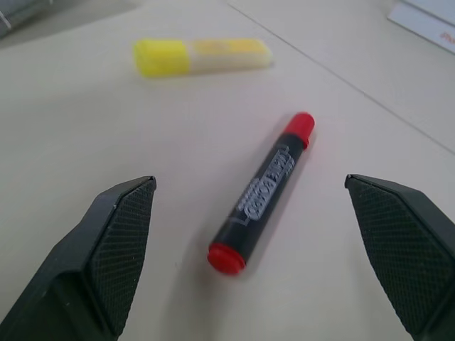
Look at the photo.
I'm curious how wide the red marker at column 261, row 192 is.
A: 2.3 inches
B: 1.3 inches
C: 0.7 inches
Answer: C
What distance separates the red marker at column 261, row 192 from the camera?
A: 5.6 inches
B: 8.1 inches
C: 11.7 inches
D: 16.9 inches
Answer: A
